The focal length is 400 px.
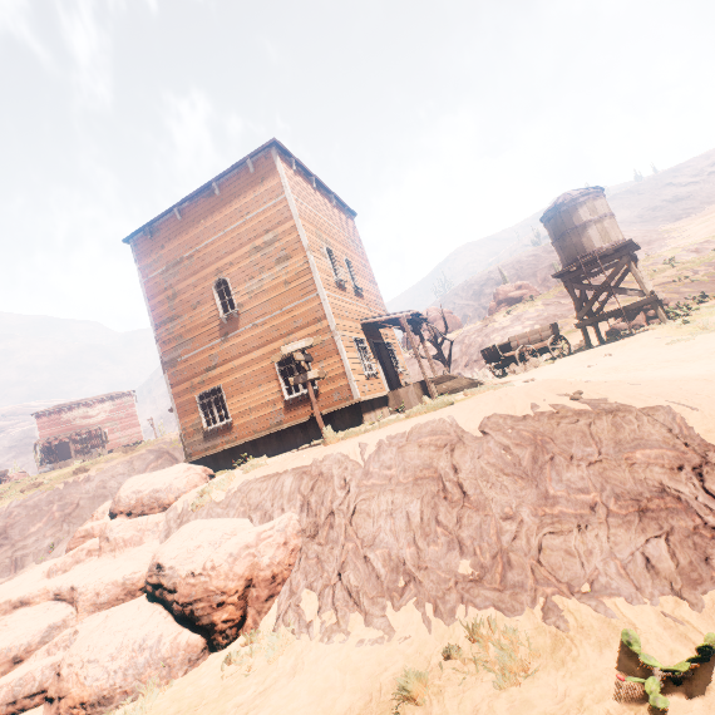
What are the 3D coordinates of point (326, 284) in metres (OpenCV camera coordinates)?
(-1.16, -2.75, 14.85)

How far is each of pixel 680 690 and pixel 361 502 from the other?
4.55 m

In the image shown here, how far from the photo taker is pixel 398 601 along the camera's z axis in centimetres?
566

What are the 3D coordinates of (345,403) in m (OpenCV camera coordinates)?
(-0.43, 1.55, 13.74)

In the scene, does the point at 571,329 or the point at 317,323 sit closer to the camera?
the point at 317,323

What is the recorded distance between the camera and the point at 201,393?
1608 cm

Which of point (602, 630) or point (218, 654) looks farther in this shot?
point (218, 654)

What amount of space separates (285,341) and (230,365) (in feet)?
8.71

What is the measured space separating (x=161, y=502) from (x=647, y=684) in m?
10.6

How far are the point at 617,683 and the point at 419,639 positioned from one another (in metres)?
2.19

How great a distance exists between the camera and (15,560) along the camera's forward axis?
88.0 ft

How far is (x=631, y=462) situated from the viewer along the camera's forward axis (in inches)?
208

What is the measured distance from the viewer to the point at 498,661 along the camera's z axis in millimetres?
4154

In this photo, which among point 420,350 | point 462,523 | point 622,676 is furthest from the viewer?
point 420,350

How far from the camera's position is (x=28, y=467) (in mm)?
64989

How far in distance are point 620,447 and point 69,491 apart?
37184 mm

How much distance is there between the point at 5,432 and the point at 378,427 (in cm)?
9184

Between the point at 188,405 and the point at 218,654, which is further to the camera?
the point at 188,405

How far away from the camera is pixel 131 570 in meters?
8.62

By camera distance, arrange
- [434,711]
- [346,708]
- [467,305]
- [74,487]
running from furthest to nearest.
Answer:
[467,305] → [74,487] → [346,708] → [434,711]

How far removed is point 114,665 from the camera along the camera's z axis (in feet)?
20.2

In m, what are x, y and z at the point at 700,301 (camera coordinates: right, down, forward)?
(16.74, -2.76, 20.07)

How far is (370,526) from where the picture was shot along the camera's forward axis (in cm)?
674
